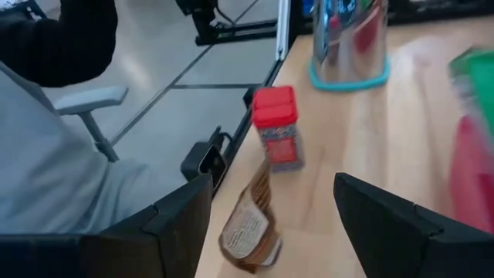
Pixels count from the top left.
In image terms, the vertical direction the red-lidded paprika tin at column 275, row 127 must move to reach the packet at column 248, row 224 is down.
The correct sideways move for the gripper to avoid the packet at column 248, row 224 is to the right.
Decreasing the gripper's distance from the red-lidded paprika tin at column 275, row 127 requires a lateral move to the right.
